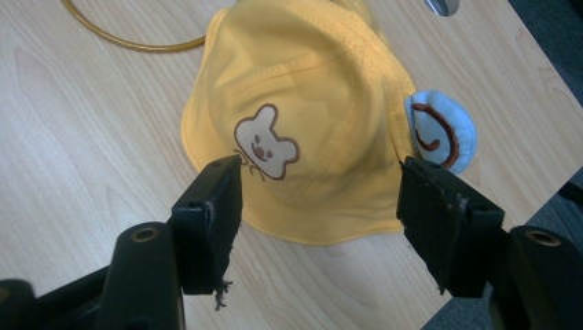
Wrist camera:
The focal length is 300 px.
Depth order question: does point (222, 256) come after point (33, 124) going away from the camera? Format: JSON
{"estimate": false}

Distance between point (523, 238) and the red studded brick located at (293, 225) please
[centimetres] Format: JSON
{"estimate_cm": null}

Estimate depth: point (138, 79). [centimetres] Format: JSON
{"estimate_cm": 24.4}

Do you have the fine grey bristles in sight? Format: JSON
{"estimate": false}

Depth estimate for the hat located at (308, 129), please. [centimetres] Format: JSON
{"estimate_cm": 16.2}

